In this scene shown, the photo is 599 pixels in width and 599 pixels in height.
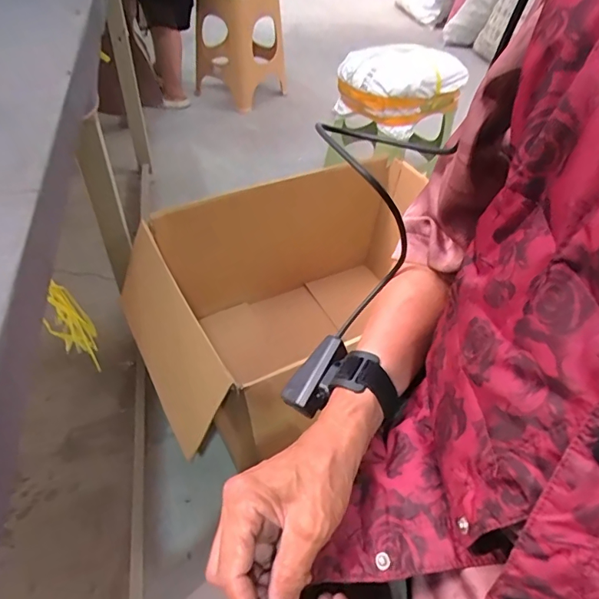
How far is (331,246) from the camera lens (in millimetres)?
1334

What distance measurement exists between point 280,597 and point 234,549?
4.3cm

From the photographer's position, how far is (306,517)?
291 millimetres

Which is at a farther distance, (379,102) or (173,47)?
(173,47)

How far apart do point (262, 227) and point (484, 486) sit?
38.62 inches

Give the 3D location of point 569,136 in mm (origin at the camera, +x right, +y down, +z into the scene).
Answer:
(118, -71, 203)

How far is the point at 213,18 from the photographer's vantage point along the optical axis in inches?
98.23

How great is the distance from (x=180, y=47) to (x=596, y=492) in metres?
2.690

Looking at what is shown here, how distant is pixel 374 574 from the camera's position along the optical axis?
0.302 m

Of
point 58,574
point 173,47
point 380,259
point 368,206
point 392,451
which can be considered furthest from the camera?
point 173,47

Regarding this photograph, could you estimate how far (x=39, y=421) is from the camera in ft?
3.363

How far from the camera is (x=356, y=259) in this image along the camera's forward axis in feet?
4.695

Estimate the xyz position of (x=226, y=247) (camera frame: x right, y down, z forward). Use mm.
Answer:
(-183, -129, 1159)

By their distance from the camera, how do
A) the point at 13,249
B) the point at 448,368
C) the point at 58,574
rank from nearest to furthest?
the point at 448,368 → the point at 13,249 → the point at 58,574

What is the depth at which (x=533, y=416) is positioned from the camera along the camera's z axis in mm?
215

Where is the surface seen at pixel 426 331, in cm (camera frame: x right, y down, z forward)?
(10.7, 2.7, 39.1)

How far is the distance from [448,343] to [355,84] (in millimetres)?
1386

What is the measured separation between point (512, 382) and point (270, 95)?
8.438 feet

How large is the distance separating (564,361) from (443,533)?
5.99 inches

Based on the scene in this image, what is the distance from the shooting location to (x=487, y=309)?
248 millimetres

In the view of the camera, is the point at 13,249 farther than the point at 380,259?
No

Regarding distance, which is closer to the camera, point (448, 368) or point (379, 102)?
point (448, 368)

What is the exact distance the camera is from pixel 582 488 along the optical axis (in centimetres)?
19.1
